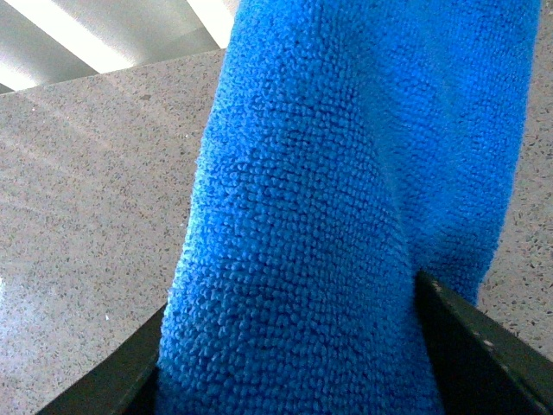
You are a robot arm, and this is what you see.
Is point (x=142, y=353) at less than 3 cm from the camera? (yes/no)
No.
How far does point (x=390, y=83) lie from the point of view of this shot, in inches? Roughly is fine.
4 in.
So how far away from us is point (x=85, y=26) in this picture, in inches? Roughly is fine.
12 in.
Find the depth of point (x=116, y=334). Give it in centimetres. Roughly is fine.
27 cm.
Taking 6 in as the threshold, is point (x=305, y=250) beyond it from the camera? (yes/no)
No.
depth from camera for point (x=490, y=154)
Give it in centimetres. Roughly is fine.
11 cm.
